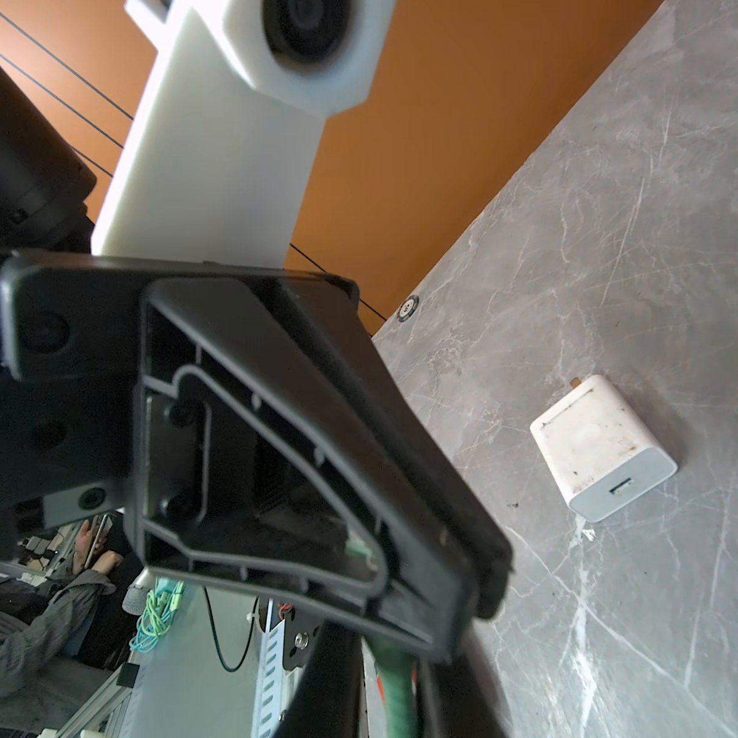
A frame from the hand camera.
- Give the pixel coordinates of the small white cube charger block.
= (601, 446)
